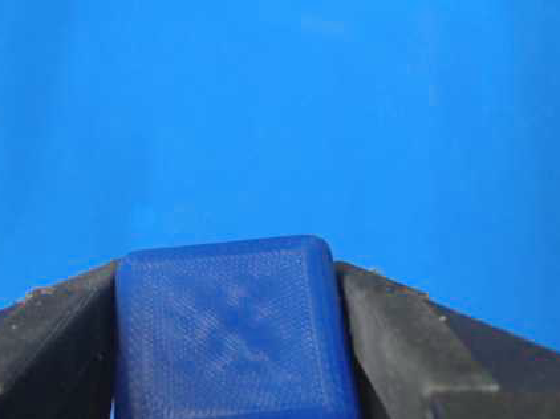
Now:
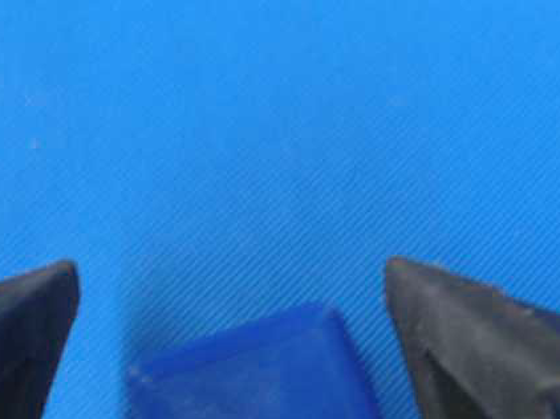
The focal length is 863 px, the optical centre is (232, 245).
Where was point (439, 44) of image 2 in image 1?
[323, 78]
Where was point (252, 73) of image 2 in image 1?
[241, 80]
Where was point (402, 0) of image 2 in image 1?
[308, 58]
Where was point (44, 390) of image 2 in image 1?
on the gripper
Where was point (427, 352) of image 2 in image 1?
on the gripper
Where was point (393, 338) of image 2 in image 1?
on the gripper
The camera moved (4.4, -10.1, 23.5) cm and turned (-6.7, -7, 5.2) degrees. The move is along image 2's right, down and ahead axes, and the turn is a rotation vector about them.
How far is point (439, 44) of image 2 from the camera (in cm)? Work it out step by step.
Same point in image 1: (323, 78)
Lens distortion: small
Without the rotation = (323, 78) rotated by (6.7, 7, -5.2) degrees = (415, -47)
Parallax in y = -47 − 44 = -91 px
Pixels from centre = -47 − 245 = -292 px
Depth = (focal length × move down − pixels from centre × move ahead) / parallax = (863 × (-10.1) − (-292) × 23.5) / (-91) = (-8716.3 − (-6862)) / (-91) = -1854.3 / (-91) = 20.4 cm
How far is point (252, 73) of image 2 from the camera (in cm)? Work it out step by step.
Same point in image 1: (241, 80)
Lens distortion: small
Without the rotation = (241, 80) rotated by (6.7, 7, -5.2) degrees = (329, -34)
Parallax in y = -34 − 73 = -107 px
Pixels from centre = -34 − 245 = -279 px
Depth = (focal length × move down − pixels from centre × move ahead) / parallax = (863 × (-10.1) − (-279) × 23.5) / (-107) = (-8716.3 − (-6556.5)) / (-107) = -2159.8 / (-107) = 20.2 cm
